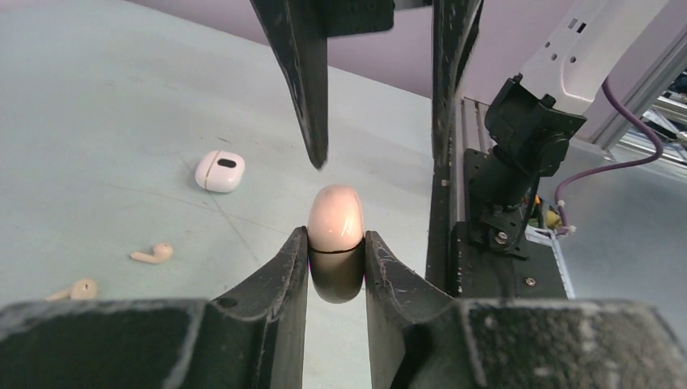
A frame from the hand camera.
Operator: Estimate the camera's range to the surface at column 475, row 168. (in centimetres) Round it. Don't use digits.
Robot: Forty-nine centimetres.
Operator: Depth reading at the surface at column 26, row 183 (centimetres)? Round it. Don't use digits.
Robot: Thirty-two centimetres.
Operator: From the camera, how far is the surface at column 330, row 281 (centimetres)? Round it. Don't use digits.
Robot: Fourteen centimetres.
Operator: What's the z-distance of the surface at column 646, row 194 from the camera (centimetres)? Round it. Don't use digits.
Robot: Fifty-seven centimetres.
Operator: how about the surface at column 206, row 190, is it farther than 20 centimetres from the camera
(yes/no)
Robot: Yes.
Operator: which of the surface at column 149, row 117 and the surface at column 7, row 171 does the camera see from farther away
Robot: The surface at column 149, row 117.
